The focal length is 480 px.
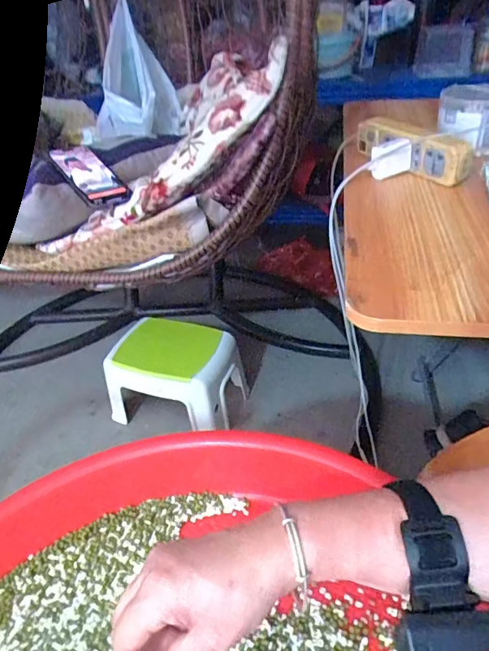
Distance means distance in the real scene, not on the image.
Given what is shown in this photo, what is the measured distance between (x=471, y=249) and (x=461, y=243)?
2.1 cm

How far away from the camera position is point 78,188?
0.767m

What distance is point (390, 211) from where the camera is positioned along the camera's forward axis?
2.004ft

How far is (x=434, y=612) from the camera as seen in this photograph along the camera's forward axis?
0.293m

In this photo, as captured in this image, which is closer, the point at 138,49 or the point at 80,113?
the point at 138,49

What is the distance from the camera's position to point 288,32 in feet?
2.080

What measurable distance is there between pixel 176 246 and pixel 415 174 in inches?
14.49

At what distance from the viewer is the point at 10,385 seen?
4.380ft

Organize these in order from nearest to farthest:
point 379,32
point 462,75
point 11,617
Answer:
1. point 11,617
2. point 462,75
3. point 379,32

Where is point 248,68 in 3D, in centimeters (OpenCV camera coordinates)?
(1.0, -56.7, 105.5)

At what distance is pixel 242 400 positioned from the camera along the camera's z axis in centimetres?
128.3

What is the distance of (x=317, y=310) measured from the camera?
157.8cm

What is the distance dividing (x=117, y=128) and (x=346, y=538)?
124.5cm

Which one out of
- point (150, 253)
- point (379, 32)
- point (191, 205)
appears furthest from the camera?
point (379, 32)

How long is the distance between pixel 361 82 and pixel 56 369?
145.2 cm

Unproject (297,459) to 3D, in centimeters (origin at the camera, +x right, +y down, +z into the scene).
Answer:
(5.0, 12.7, 45.4)

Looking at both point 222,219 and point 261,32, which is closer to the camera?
point 222,219

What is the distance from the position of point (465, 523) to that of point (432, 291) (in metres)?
0.217

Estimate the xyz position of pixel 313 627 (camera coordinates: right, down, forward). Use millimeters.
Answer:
(54, 235, 371)

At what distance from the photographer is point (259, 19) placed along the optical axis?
1.132 meters

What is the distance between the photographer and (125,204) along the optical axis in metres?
0.752

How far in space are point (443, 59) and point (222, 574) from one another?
64.96 inches
